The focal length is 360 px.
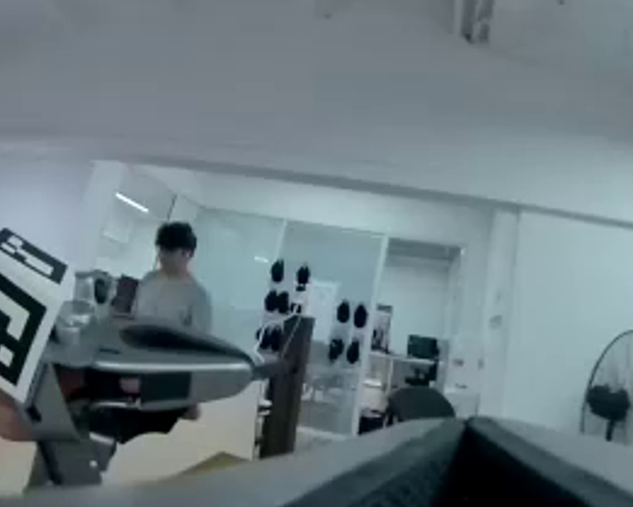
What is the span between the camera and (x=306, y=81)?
100.93 inches

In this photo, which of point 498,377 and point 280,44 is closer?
point 498,377

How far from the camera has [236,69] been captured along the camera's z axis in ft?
9.15

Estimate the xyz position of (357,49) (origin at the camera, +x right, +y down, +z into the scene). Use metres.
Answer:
(0.213, -1.473, 2.500)

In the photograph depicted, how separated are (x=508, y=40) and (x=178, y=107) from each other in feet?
8.26

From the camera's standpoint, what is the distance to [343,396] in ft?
13.09

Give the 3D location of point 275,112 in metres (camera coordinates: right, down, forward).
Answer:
(-0.324, -0.962, 2.585)

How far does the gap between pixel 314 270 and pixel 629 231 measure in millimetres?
3277

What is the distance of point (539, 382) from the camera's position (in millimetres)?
1718

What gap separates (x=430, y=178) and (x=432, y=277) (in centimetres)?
504.6

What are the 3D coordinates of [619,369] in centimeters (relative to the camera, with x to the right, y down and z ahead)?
(143.3, 63.0, 135.5)

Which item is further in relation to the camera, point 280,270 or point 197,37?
point 280,270

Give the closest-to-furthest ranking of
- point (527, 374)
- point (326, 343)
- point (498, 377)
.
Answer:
point (527, 374) → point (498, 377) → point (326, 343)

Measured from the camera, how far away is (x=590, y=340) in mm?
1656

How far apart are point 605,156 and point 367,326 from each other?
293.3 centimetres

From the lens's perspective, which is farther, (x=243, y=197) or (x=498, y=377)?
(x=243, y=197)

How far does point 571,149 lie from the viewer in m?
1.87

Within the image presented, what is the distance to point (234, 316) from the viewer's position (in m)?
4.56

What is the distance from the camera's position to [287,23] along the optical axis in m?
2.75

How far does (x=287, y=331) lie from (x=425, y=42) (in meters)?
2.18

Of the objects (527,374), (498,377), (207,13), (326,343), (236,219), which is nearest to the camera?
(527,374)

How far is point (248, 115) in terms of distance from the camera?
8.702 ft

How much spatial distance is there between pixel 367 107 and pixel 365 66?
1.166 ft
